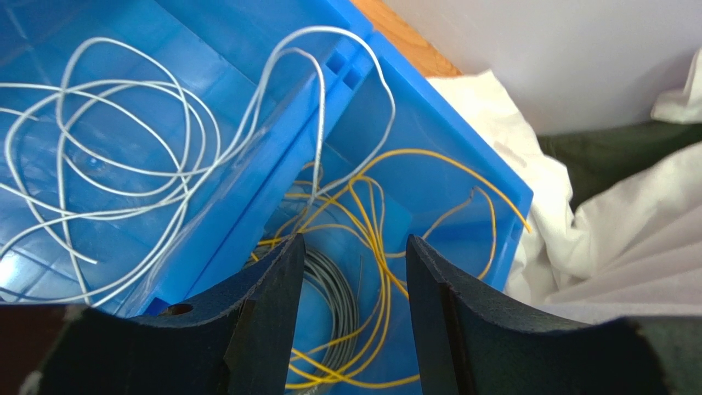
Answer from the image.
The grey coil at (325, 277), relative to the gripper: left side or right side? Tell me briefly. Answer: Looks like left.
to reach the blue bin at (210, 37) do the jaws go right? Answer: no
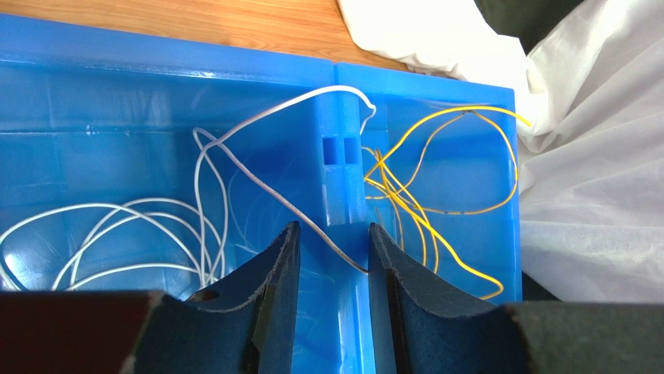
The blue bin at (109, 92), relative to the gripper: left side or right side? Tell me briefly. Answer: Looks like left.
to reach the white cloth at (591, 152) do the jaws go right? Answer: yes
